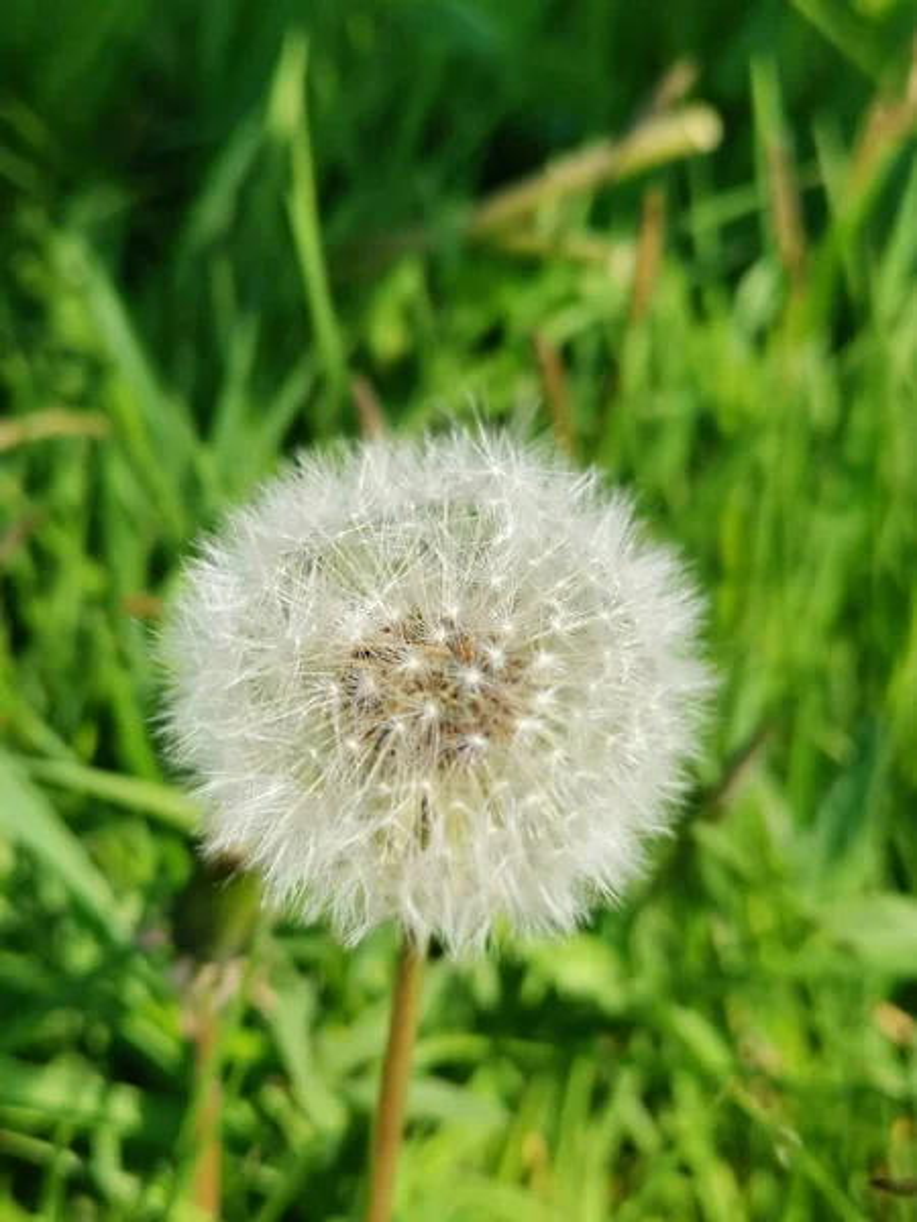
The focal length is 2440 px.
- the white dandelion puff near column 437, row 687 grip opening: 4 centimetres
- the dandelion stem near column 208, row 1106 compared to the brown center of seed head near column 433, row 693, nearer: the brown center of seed head
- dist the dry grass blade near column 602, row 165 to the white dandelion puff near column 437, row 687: 16 centimetres
